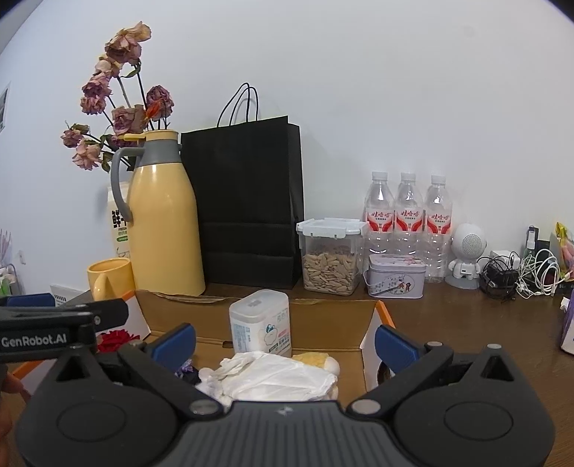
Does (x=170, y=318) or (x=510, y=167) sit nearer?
(x=170, y=318)

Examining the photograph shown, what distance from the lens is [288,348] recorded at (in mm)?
291

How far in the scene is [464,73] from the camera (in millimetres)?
455

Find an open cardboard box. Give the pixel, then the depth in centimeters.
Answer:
[322,312], 30.5 centimeters

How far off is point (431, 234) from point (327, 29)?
0.519m

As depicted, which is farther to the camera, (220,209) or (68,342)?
(220,209)

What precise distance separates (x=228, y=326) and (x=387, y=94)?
1.790 ft

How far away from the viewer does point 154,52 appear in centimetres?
61.7

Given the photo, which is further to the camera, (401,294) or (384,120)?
(384,120)

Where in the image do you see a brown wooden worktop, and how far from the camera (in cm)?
[452, 326], 34.5 cm

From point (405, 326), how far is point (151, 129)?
605mm

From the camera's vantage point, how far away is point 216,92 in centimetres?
60.4

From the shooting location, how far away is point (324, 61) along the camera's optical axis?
0.532m

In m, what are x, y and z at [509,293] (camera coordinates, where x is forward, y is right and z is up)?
(0.416, 0.456, -0.109)

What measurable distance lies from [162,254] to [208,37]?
1.897 feet

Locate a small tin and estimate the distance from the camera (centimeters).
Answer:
(395, 277), 45.4 centimeters

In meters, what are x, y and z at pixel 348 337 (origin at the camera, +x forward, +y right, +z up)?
(0.308, 0.074, -0.123)

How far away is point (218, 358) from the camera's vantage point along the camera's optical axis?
302mm

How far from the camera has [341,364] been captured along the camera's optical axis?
0.939 feet

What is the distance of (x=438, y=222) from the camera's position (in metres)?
0.492
